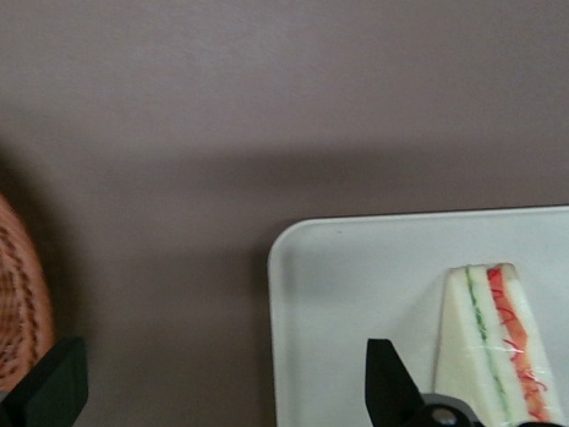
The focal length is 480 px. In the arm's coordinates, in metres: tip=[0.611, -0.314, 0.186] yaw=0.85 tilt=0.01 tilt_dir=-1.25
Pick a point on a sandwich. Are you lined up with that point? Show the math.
Sandwich: at (493, 348)
Spot straight below the gripper: (248, 220)
Gap right in the image ≈ 0.162 m
Gap up in the image ≈ -0.079 m
Image right, in the arm's axes = (cos(yaw), sin(yaw)) = (cos(0.85), sin(0.85)) = (0.660, 0.751)
Image up, in the arm's axes = (-sin(yaw), cos(yaw)) = (-0.751, 0.660)
Move = gap right × image right + gap up × image up = 0.162 × (0.660, 0.751) + (-0.079) × (-0.751, 0.660) = (0.166, 0.070) m
New position = tip + move = (0.611, -0.314) + (0.166, 0.070) = (0.777, -0.244) m
Length of the move = √(0.166² + 0.070²) = 0.180 m
Lined up (within 0.02 m)? 0.180 ≥ 0.02, so no
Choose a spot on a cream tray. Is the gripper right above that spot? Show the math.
Cream tray: at (361, 296)
Spot straight below the gripper: (248, 220)
Gap right in the image ≈ 0.083 m
Gap up in the image ≈ -0.060 m
Image right, in the arm's axes = (cos(yaw), sin(yaw)) = (cos(0.85), sin(0.85)) = (0.660, 0.751)
Image up, in the arm's axes = (-sin(yaw), cos(yaw)) = (-0.751, 0.660)
Move = gap right × image right + gap up × image up = 0.083 × (0.660, 0.751) + (-0.060) × (-0.751, 0.660) = (0.100, 0.023) m
New position = tip + move = (0.611, -0.314) + (0.100, 0.023) = (0.711, -0.291) m
Length of the move = √(0.100² + 0.023²) = 0.103 m
Lined up (within 0.02 m)? 0.103 ≥ 0.02, so no
